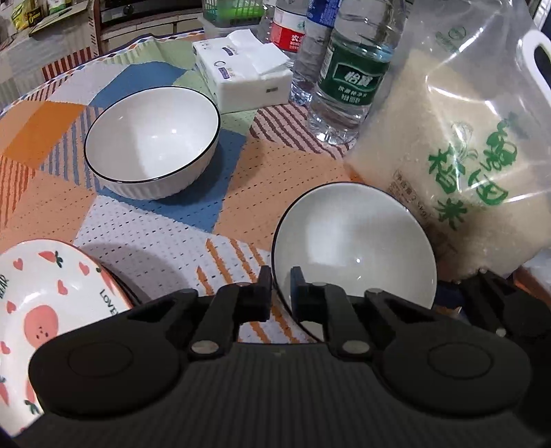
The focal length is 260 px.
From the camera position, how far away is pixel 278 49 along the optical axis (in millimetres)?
267

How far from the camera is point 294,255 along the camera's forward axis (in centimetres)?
17.1

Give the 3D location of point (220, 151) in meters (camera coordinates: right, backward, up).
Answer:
(-0.060, -0.254, 0.064)

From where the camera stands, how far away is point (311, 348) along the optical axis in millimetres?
61

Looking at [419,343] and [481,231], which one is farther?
[481,231]

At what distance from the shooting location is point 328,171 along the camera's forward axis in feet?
0.87

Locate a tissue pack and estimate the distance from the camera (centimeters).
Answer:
(245,76), 25.6 centimeters

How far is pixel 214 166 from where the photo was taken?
243 mm

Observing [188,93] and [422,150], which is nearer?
[422,150]

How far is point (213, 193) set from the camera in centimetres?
22.7

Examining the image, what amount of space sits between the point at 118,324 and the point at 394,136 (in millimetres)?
210

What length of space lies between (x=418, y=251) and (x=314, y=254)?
0.254 feet

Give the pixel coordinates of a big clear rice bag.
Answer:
[461, 145]

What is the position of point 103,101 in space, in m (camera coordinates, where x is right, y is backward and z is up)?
(-0.244, -0.272, 0.157)

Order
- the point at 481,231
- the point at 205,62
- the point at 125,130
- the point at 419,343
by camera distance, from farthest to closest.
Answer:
the point at 205,62 → the point at 125,130 → the point at 481,231 → the point at 419,343

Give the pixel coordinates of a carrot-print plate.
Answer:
[38, 303]

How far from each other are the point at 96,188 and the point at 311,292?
8.92 inches

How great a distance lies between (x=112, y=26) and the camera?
0.71 meters

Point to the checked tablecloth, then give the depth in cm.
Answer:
(138, 241), 19.0 cm

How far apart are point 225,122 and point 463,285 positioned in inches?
11.30

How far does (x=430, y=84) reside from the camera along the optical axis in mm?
141
